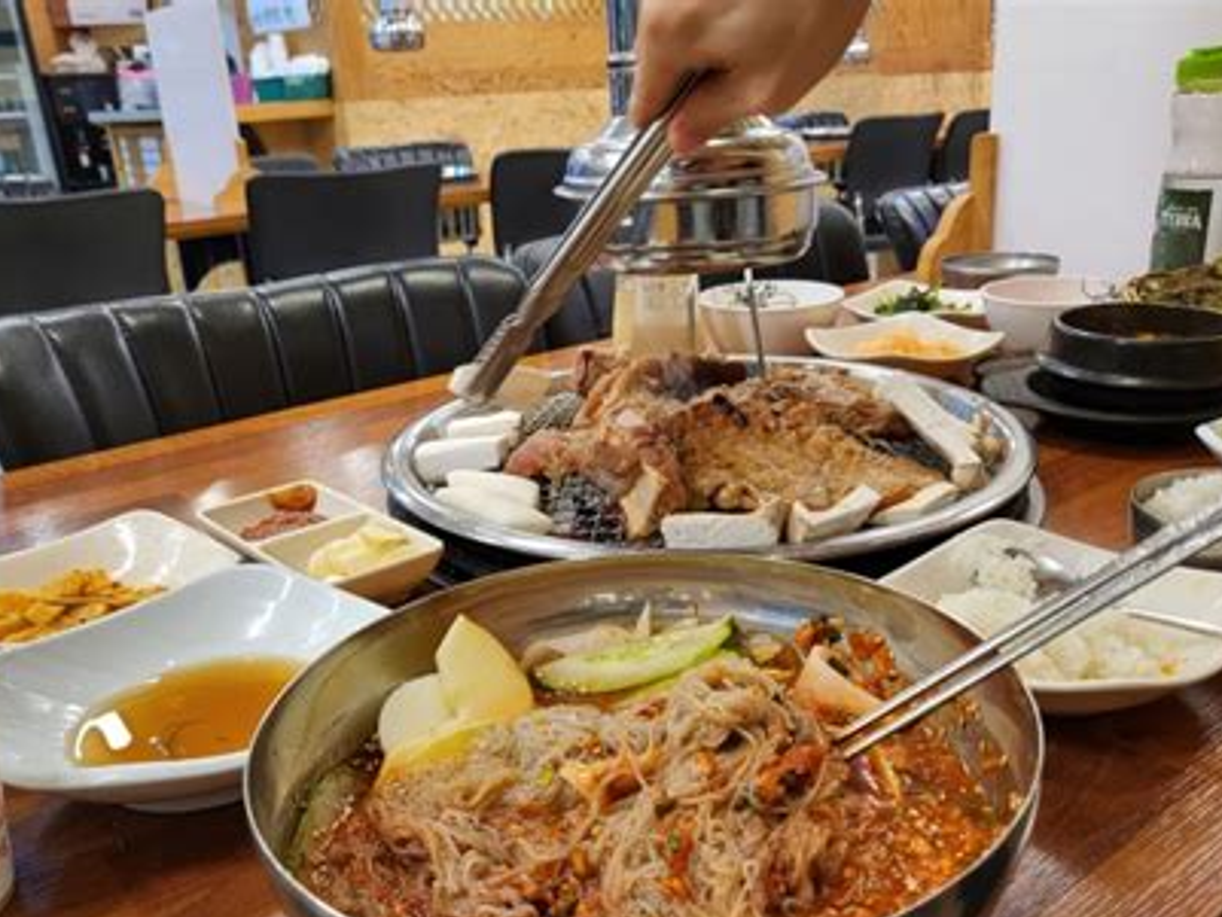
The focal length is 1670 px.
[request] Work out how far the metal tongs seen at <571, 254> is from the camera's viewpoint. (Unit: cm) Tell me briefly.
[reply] 76.0 cm from the camera.
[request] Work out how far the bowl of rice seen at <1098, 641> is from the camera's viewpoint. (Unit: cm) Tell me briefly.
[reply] 65.0 cm from the camera.
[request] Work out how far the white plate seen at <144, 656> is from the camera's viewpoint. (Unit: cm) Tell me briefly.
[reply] 66.8 cm from the camera.
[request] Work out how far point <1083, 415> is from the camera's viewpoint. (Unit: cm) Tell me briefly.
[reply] 89.8 cm from the camera.
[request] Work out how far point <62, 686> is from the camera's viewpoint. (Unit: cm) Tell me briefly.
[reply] 63.8 cm from the camera.
